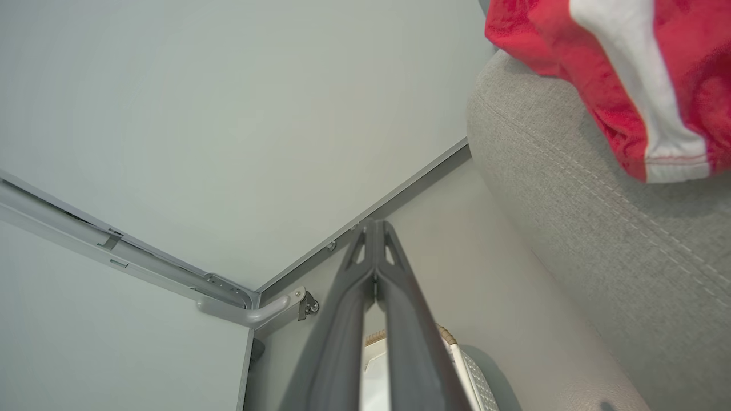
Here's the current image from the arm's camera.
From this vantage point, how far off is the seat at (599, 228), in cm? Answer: 18.1
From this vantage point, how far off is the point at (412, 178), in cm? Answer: 73.5
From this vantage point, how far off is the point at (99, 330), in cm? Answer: 52.6
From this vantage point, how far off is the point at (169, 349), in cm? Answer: 60.6
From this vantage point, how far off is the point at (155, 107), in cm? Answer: 53.5
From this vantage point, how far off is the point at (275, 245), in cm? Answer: 80.9
